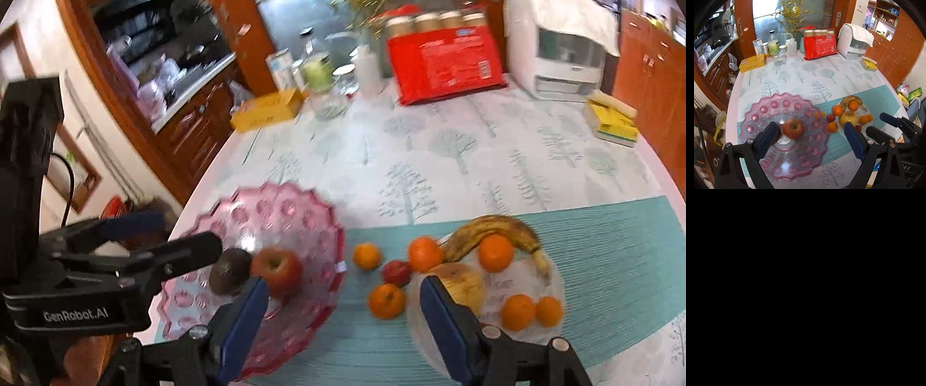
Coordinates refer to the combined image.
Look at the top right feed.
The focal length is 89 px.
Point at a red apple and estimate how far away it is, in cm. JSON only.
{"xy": [793, 128], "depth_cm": 24.5}
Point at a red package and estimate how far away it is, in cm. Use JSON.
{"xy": [819, 43], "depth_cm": 49.9}
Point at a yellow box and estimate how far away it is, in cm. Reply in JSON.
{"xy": [752, 64], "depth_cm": 45.0}
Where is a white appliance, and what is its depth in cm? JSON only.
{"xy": [851, 42], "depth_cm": 51.0}
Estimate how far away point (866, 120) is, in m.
0.31
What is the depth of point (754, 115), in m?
0.26
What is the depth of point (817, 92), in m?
0.41
